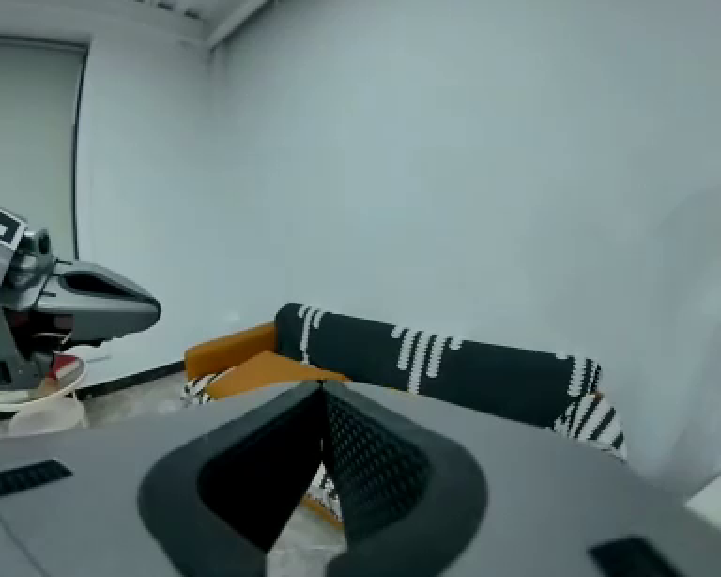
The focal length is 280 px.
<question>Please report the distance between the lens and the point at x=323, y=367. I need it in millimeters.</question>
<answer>Roughly 1418 mm from the viewpoint.</answer>
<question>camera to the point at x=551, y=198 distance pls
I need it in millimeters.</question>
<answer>Roughly 836 mm from the viewpoint.</answer>
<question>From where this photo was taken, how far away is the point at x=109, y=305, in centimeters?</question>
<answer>Depth: 17.9 cm.</answer>
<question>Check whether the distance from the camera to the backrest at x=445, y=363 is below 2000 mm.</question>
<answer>yes</answer>
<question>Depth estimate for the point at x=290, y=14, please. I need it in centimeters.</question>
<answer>I'd estimate 125.8 cm.</answer>
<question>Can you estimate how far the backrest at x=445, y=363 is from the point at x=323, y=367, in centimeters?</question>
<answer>Best guess: 61.0 cm.</answer>
